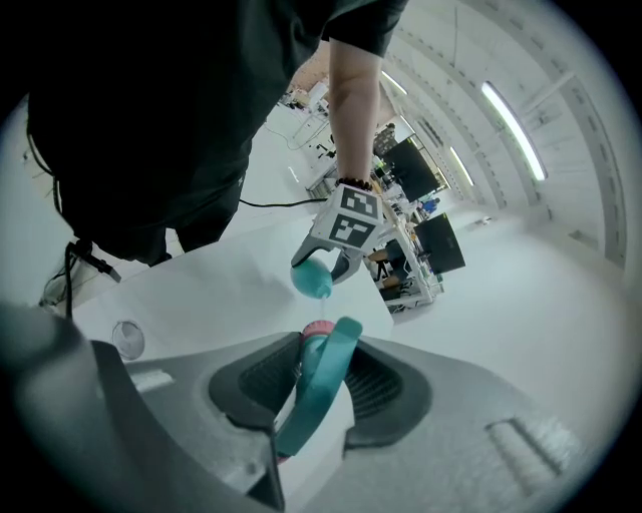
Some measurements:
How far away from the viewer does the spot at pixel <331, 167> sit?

Roughly 1584 millimetres.

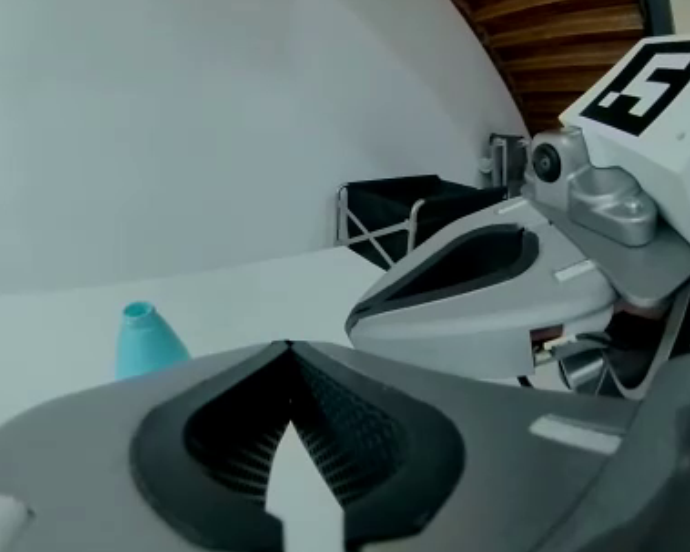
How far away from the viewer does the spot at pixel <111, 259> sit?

Roughly 942 millimetres.

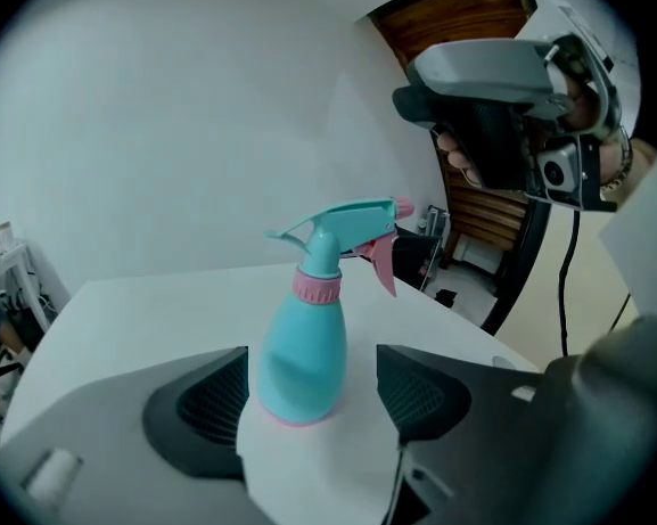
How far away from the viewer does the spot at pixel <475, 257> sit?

Roughly 3265 millimetres.

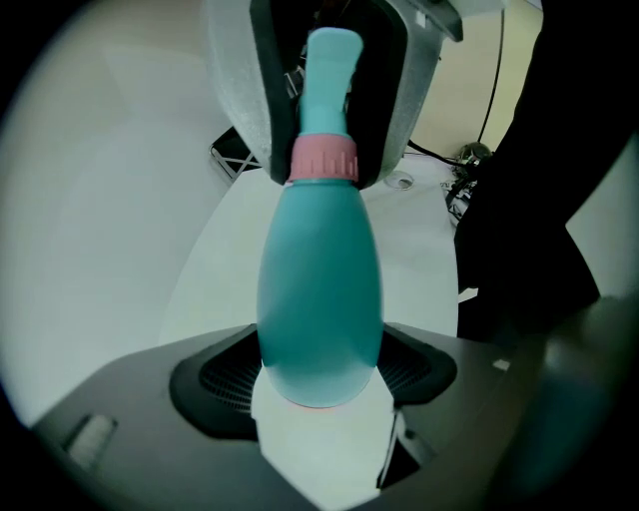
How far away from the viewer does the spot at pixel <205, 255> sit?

Roughly 339 millimetres.

